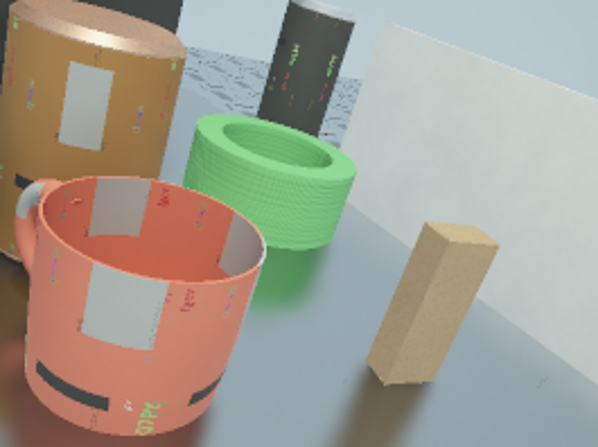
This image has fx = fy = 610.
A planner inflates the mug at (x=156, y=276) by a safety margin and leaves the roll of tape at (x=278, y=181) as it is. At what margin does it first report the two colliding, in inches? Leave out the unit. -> 4
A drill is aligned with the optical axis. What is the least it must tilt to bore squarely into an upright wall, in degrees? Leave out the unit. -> 22
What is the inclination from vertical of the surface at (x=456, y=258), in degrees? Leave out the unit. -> 0
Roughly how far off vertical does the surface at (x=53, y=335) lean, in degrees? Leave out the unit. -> 3
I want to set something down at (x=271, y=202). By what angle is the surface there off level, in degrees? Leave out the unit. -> 90
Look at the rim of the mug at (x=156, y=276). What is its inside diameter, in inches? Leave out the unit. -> 3
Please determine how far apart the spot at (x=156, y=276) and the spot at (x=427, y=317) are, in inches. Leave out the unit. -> 5
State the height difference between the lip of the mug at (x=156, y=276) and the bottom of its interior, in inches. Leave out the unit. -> 2
